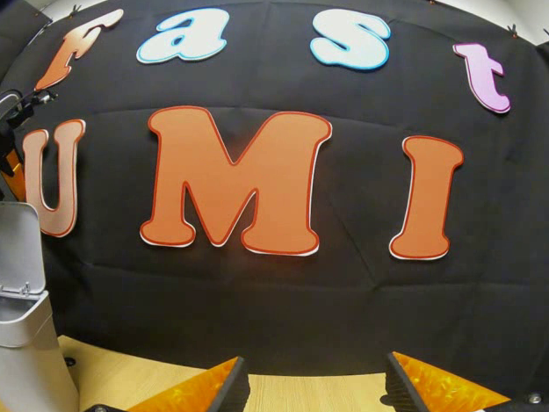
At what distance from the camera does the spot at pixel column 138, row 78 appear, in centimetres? It's roughly 53.9 centimetres from the lens.
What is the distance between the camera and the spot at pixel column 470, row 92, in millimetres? That's 532 millimetres.
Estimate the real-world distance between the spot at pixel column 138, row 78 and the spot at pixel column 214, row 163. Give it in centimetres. 32.5 centimetres
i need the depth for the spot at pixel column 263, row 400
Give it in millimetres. About 467 millimetres.
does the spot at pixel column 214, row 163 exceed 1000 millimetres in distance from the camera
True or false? False.
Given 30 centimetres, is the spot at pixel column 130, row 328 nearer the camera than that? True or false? False.
